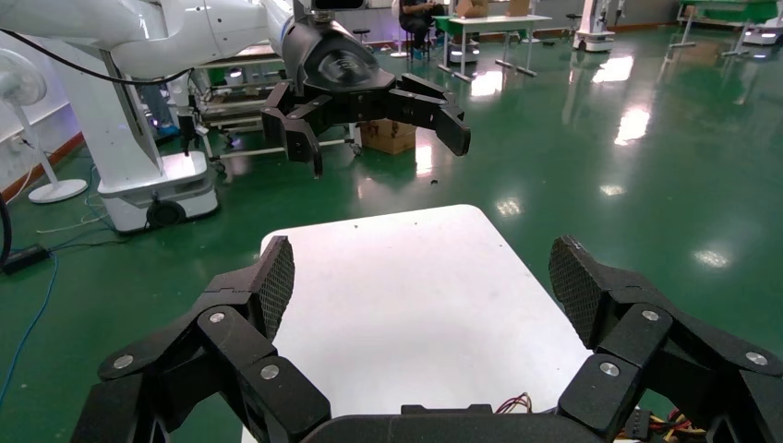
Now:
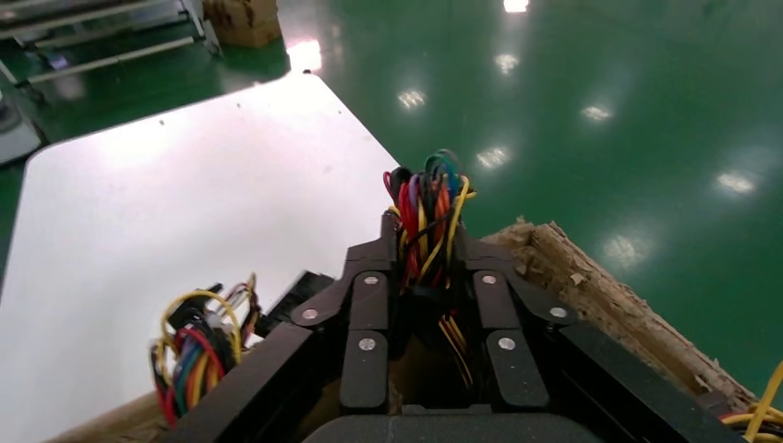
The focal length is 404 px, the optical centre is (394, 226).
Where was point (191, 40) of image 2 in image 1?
[343, 141]
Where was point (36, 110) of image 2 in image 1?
[217, 178]
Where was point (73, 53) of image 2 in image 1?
[247, 137]
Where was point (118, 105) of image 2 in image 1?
[276, 184]
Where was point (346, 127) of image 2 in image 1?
[507, 260]
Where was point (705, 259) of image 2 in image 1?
out of view
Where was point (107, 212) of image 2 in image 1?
[319, 294]
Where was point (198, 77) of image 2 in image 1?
[341, 171]
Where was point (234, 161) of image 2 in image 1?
[415, 271]
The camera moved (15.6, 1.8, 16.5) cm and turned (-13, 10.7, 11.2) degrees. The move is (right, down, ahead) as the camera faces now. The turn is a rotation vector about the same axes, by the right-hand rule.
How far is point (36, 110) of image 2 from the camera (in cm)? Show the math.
Same point in image 1: (217, 178)
Lens distortion: small
Without the rotation = (217, 178) rotated by (13, -10.7, -11.2) degrees = (89, 120)
Disparity in x = 89 − 36 = 53 px
Pixels from centre = 89 − 394 = -305 px
Depth = (focal length × move right − pixels from centre × move ahead) ÷ disparity = (404 × 15.6 − (-305) × 16.5) ÷ 53 = (6302.4 − (-5032.5)) ÷ 53 = 11334.9 ÷ 53 = 213.9 cm
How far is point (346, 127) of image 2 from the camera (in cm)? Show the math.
Same point in image 1: (507, 260)
Lens distortion: small
Without the rotation = (507, 260) rotated by (13, -10.7, -11.2) degrees = (425, 154)
Disparity in x = 425 − 346 = 79 px
Pixels from centre = 425 − 394 = 31 px
Depth = (focal length × move right − pixels from centre × move ahead) ÷ disparity = (404 × 15.6 − 31 × 16.5) ÷ 79 = (6302.4 − 511.5) ÷ 79 = 5790.9 ÷ 79 = 73.3 cm
